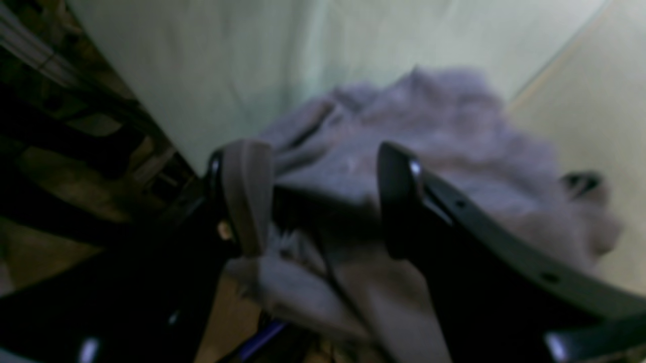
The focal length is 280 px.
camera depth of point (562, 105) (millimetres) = 218
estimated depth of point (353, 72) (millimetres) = 248
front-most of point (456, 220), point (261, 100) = point (456, 220)
